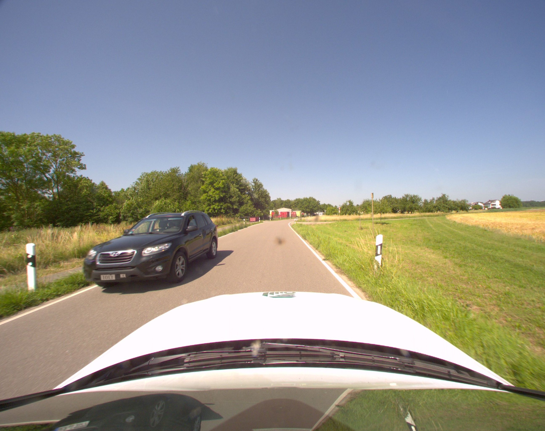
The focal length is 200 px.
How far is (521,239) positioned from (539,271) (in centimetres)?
936

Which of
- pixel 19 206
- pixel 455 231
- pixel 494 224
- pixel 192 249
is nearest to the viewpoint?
pixel 192 249

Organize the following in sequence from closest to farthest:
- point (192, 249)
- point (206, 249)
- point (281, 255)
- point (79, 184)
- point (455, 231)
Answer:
point (192, 249), point (206, 249), point (281, 255), point (455, 231), point (79, 184)

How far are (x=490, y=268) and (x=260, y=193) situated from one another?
192 ft

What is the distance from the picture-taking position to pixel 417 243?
13336 millimetres

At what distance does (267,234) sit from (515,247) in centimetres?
1431

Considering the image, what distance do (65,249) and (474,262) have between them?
17386 mm

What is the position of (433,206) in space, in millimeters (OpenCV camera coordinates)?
(61430, -2893, 79950)

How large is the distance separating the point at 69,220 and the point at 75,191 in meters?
5.89

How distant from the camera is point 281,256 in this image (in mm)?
7425

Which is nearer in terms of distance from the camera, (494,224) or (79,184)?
(494,224)

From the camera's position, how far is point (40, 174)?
31.4 metres

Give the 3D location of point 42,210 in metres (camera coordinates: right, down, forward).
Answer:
(-34.64, -0.60, 30.28)

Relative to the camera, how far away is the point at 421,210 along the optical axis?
78.7 metres

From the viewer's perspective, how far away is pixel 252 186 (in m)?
64.3

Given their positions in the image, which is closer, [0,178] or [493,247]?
[493,247]

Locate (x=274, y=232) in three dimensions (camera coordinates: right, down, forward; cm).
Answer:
(-15, 161, 1876)

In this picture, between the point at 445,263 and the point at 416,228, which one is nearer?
the point at 445,263

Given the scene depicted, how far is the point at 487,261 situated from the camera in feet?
26.8

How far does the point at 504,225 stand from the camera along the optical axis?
18.0 m

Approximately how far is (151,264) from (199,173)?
47680 millimetres

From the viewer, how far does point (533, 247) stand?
10.3 meters

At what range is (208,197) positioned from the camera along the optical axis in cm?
4414
